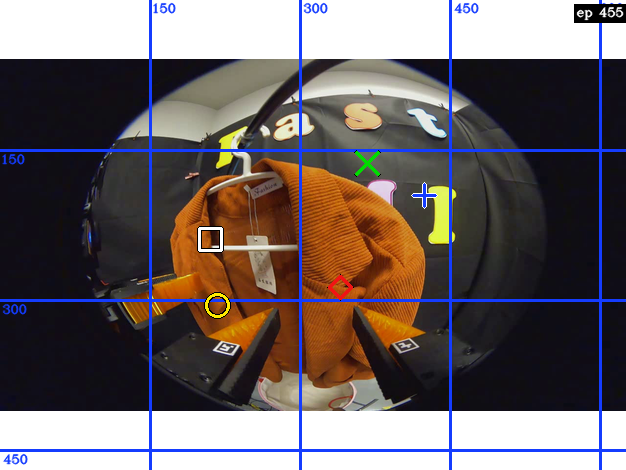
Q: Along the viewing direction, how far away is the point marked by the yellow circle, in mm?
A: 179 mm
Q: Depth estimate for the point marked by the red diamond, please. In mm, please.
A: 138 mm
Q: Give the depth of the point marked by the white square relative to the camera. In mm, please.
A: 179 mm
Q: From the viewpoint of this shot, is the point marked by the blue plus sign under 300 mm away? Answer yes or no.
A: no
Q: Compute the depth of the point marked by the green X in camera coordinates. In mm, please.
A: 578 mm
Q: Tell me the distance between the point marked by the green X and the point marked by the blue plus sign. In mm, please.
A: 292 mm
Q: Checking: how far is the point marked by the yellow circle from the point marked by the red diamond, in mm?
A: 186 mm
